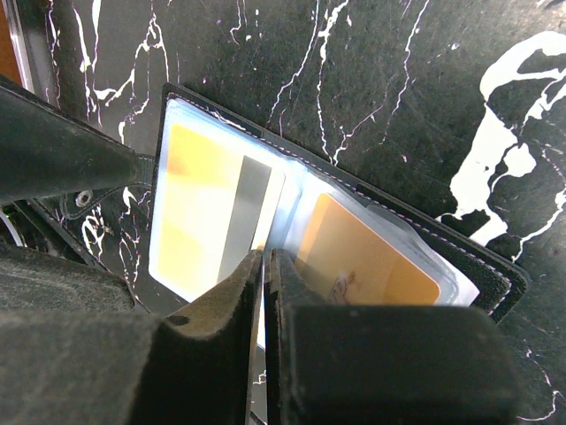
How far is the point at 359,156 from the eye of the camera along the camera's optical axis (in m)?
0.120

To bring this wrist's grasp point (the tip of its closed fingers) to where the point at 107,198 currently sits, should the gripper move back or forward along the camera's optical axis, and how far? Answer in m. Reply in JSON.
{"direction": "forward", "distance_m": 0.078}

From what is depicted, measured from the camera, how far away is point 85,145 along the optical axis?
5.52 inches

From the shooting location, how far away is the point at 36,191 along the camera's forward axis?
144 mm

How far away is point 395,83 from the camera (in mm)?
106

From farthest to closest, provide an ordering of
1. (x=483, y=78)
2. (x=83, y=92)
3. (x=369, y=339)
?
(x=83, y=92)
(x=483, y=78)
(x=369, y=339)

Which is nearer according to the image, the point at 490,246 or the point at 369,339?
the point at 369,339

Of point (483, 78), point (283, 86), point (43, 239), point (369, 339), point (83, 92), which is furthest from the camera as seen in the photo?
point (43, 239)

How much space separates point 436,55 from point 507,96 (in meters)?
0.022

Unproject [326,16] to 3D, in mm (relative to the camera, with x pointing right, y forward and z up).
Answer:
(14, 112, 65)

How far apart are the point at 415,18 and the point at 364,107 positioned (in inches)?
1.11

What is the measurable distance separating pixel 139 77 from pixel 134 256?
0.113m

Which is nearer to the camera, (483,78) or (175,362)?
(175,362)

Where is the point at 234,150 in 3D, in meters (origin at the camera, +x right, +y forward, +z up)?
(-0.019, 0.138, 0.026)

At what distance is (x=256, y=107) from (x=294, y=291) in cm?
7.9

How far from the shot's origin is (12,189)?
140 millimetres

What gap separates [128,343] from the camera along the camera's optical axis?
0.104 feet

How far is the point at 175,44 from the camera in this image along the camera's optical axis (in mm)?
153

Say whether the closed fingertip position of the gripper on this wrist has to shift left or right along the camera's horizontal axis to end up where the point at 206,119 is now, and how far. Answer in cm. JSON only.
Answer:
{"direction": "left", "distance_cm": 2.4}

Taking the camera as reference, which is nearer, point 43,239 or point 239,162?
point 239,162

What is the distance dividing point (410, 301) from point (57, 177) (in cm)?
14.4

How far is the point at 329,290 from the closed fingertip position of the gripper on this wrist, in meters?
0.035

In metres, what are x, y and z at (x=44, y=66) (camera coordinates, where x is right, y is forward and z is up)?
(-0.156, 0.225, 0.097)

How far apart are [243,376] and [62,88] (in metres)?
0.222

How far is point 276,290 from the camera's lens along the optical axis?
101 mm

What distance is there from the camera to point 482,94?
3.72 inches

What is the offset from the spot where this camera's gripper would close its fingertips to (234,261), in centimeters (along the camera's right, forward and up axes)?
(-1.4, 0.7, -0.4)
